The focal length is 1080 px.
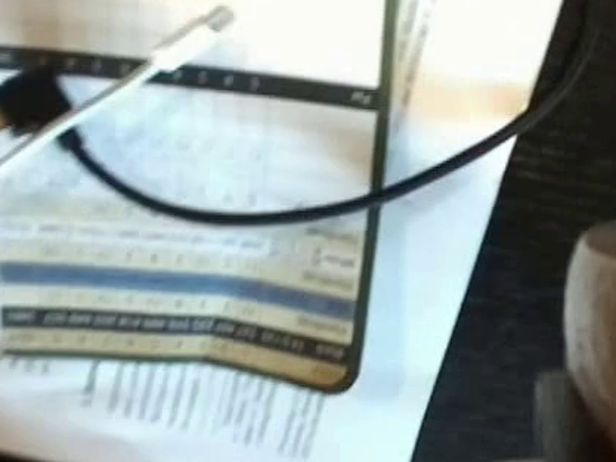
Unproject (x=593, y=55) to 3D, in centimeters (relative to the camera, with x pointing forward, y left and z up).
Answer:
(28.6, -7.6, 4.7)

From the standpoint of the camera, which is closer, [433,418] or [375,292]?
[375,292]

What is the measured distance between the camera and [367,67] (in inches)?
11.12

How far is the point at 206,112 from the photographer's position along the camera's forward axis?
29.4cm

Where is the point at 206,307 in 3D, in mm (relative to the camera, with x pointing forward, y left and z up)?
(314, 27, -22)

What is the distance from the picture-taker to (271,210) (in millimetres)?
301

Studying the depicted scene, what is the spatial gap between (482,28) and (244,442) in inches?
5.48

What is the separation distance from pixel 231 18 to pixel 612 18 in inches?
3.83

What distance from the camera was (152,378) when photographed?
0.32m

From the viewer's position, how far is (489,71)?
284 mm

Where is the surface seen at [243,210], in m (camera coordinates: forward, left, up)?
(0.303, 0.016, 0.005)

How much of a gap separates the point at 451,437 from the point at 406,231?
2.88 inches

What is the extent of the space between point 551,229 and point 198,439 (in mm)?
121

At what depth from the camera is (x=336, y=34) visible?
0.924 feet

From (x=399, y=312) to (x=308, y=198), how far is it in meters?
0.04

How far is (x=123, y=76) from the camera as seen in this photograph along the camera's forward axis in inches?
11.56

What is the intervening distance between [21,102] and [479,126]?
11.3 cm

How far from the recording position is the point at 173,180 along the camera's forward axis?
30.2 cm

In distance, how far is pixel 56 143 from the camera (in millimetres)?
299

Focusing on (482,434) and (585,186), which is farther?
(482,434)

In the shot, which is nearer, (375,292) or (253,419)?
(375,292)
